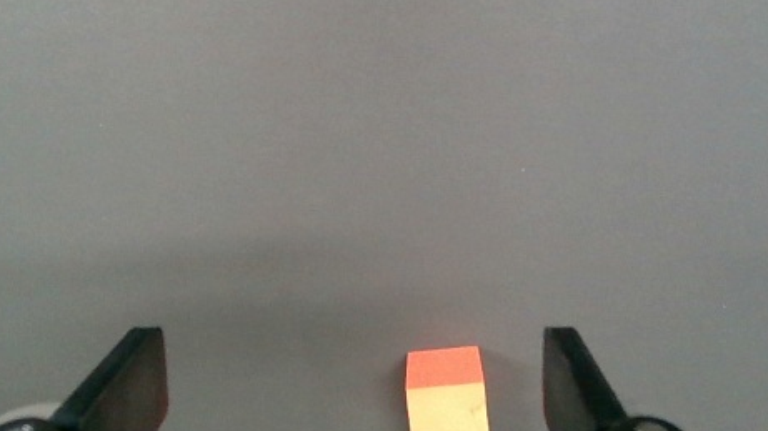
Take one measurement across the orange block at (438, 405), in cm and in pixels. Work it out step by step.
Real size ≈ 5.9 cm
Edge pixels: (409, 409), (485, 401)
Size in the image = √((485 - 409)² + (409 - 401)²) = 76 px
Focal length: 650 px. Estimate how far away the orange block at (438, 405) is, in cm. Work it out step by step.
Depth = focal length · real size / size in the image = 650 · 5.9 / 76 = 50.5 cm
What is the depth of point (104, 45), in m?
0.535
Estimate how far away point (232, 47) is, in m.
0.529
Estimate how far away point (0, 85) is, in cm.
54.4
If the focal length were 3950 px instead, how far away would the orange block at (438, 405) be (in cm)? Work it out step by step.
Depth = focal length · real size / size in the image = 3950 · 5.9 / 76 = 306.6 cm
